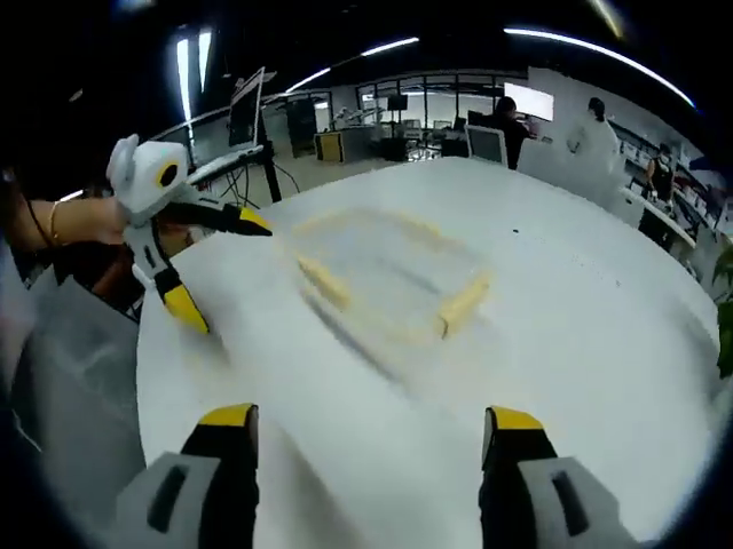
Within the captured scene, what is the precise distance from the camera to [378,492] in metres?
0.114

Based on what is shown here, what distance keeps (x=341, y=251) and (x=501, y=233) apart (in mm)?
250

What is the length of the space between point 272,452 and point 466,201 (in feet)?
1.669

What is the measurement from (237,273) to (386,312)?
0.229 metres

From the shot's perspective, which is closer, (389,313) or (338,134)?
(389,313)

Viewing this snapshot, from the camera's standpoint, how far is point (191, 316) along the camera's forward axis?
0.552ft

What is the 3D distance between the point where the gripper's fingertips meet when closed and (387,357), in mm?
68

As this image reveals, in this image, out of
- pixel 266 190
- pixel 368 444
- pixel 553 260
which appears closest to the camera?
pixel 368 444

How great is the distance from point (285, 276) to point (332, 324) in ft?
0.363

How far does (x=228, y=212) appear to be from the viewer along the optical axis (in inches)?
8.82

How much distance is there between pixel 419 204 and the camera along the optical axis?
0.439 m

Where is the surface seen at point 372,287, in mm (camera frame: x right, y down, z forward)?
(5, -5, 264)

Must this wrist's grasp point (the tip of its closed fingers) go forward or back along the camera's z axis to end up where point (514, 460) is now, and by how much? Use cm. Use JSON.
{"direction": "back", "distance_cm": 7.8}

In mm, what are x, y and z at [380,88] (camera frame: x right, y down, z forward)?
(253, -4227, 3668)

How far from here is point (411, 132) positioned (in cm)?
378.6

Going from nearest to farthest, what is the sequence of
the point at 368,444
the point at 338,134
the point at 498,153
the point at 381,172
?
the point at 368,444 < the point at 381,172 < the point at 498,153 < the point at 338,134

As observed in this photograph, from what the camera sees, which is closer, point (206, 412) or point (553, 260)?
point (206, 412)

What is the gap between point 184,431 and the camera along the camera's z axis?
5.51 inches

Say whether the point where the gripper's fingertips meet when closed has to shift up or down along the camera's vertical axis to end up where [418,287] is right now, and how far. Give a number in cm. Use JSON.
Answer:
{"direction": "up", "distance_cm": 6.0}

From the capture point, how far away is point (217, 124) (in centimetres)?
344.6

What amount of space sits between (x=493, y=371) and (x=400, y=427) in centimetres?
8.8

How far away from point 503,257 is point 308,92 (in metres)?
5.735

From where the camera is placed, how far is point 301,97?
12.578ft

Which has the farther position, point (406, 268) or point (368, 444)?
point (406, 268)

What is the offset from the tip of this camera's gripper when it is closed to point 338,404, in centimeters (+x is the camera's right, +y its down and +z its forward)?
(-3.4, 2.9, 3.9)

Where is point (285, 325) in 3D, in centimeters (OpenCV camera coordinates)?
(-8.4, 3.4, 23.2)

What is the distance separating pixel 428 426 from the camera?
146 millimetres
